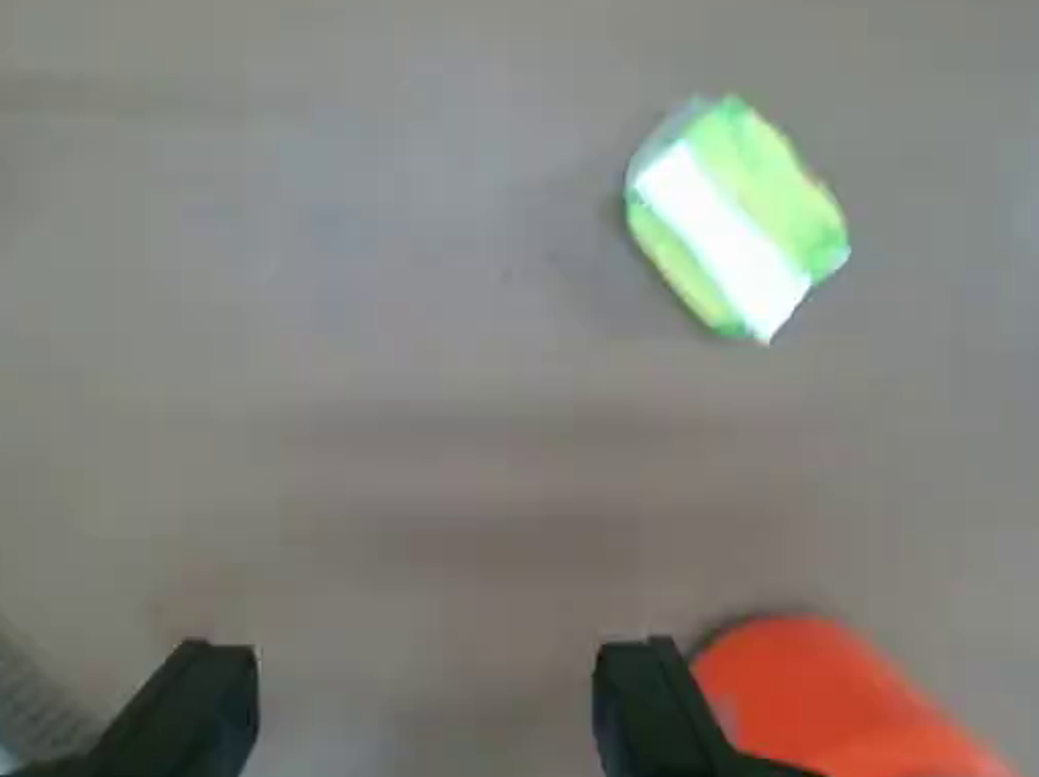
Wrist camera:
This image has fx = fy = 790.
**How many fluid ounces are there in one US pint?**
16 fluid ounces

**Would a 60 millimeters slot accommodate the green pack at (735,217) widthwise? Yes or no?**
No

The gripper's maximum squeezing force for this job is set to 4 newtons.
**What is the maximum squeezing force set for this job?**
4 newtons

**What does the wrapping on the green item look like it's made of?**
It looks like shiny, thin plastic or foil.

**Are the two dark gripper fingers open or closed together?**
They are open, with a wide gap between them.

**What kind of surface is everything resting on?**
A plain greyish-brown flat surface

